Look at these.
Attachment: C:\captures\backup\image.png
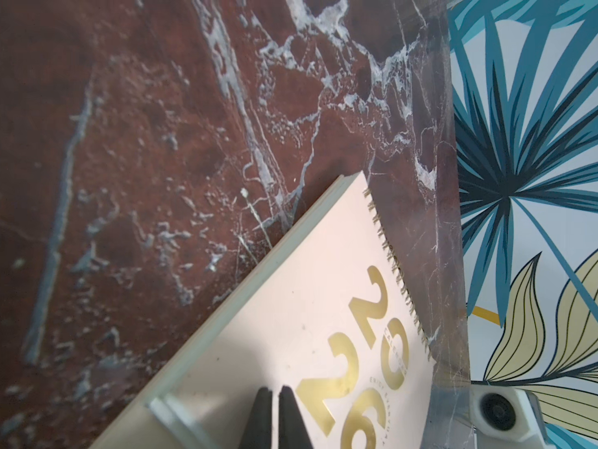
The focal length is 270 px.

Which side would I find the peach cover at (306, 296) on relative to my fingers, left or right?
Right
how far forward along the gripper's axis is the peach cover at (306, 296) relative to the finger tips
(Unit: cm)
3.5 cm
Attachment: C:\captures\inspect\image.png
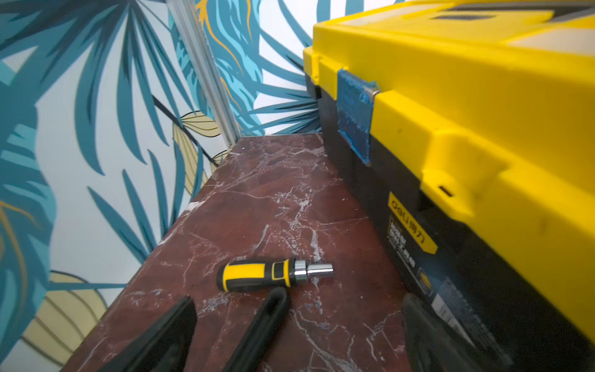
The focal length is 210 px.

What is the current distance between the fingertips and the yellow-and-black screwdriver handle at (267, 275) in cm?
11.4 cm
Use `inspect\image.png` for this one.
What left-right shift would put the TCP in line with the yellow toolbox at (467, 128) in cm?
Right: 7.2 cm
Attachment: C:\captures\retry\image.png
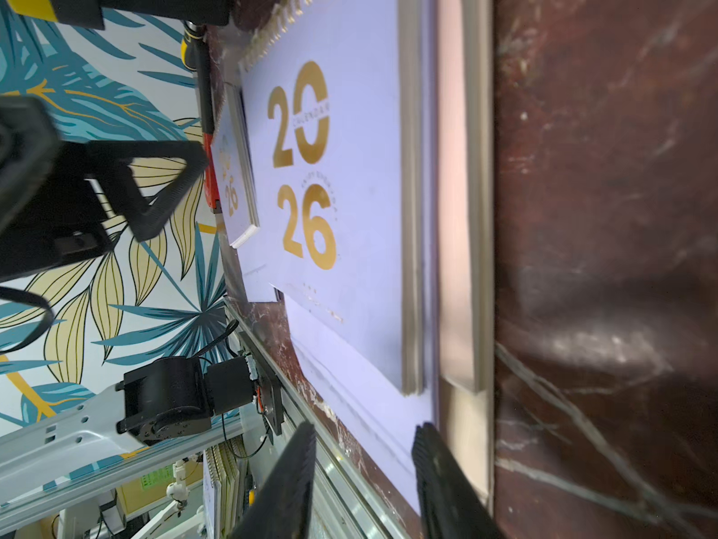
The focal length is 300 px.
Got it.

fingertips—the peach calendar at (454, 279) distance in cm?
5.4 cm
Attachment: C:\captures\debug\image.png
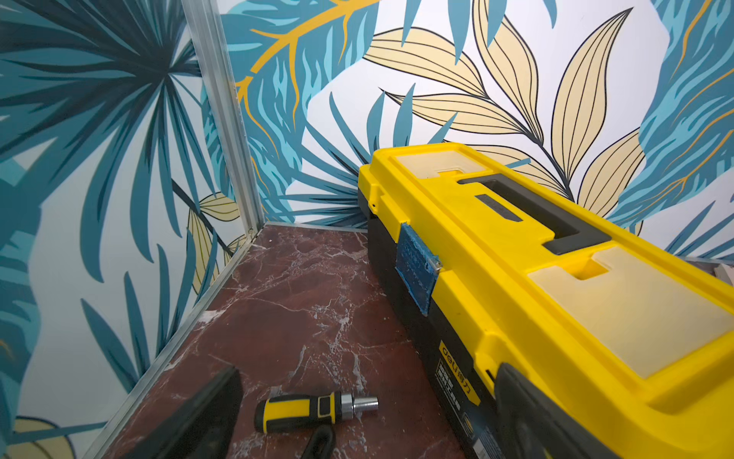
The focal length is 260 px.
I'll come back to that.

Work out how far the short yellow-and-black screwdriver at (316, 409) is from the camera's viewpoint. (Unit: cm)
24.3 cm
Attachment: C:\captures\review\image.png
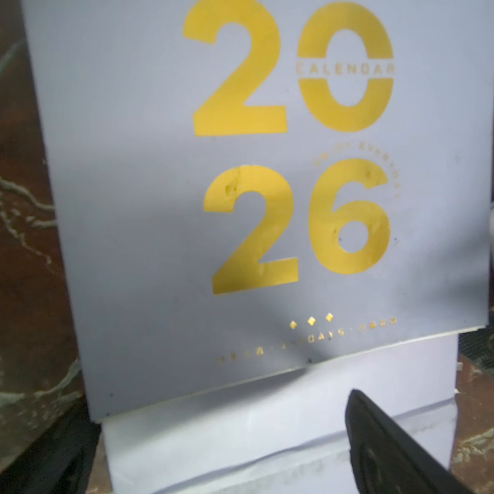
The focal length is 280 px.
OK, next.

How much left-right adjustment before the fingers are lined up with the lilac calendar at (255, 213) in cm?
Right: 1.1 cm
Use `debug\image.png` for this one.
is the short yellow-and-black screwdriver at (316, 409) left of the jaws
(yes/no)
Yes
